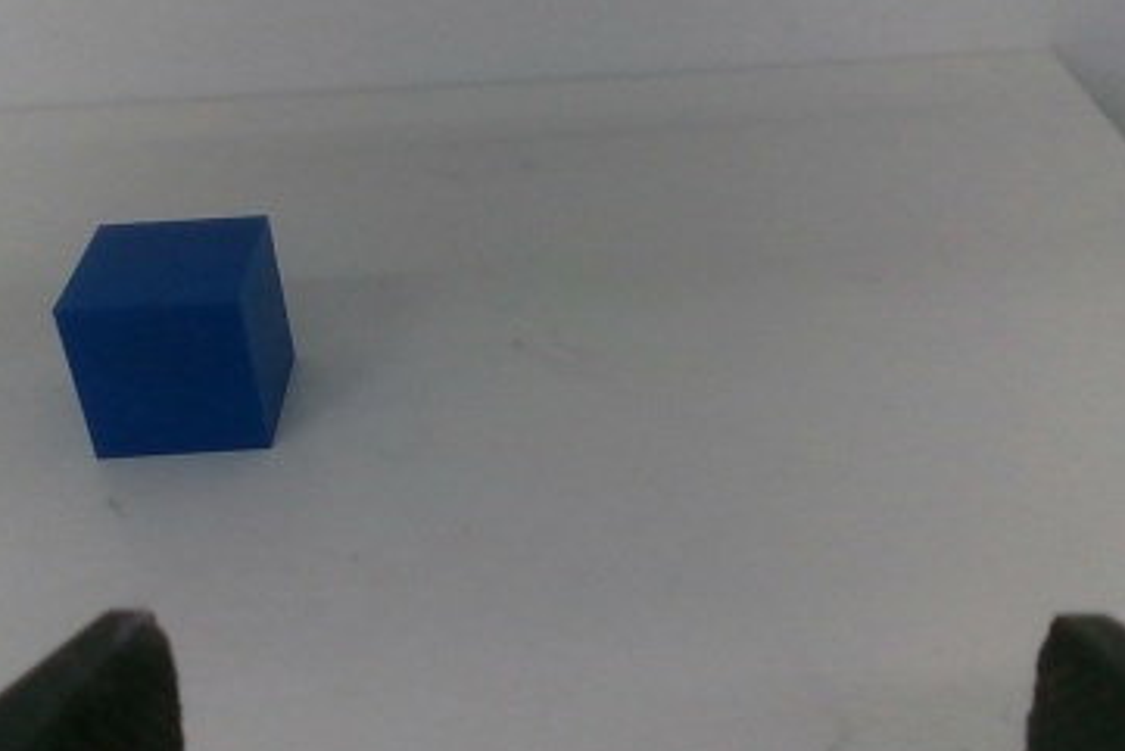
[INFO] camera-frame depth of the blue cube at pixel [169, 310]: 38.2 centimetres
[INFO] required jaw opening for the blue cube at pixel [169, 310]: 6.7 centimetres
